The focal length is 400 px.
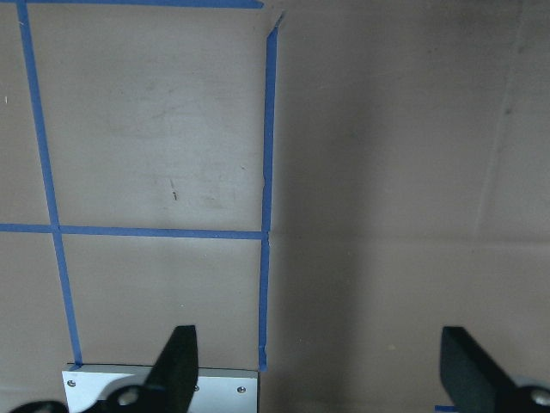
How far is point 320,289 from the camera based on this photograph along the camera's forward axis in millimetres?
482

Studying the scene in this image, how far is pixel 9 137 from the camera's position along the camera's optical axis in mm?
421

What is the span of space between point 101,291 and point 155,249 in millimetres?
90

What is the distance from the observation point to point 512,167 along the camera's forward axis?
43.2 centimetres

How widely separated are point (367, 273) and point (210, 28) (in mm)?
315

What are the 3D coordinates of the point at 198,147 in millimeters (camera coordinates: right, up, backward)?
(-89, 61, -425)

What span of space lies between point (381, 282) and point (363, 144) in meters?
0.17

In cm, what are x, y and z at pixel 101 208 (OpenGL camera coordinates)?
(-20.1, -0.3, -44.8)

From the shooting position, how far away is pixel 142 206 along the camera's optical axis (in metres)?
0.45

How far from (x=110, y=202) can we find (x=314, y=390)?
1.158ft

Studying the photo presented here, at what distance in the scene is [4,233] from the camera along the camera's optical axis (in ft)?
1.50

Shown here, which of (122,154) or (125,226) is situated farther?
(125,226)

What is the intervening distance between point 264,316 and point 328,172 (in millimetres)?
196

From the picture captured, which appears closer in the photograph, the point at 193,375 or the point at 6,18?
the point at 193,375

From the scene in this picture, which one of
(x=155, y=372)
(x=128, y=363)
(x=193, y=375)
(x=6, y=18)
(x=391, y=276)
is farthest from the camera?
(x=128, y=363)

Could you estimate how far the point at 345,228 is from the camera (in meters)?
0.46

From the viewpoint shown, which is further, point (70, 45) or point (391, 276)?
point (391, 276)

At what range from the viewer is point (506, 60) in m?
0.40

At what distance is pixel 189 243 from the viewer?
462mm

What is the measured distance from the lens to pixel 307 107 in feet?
1.35

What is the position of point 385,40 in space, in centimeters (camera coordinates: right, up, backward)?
(10.0, 16.1, -38.9)

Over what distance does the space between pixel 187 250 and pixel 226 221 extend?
59 millimetres

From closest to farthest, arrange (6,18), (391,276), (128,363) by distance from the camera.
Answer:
1. (6,18)
2. (391,276)
3. (128,363)
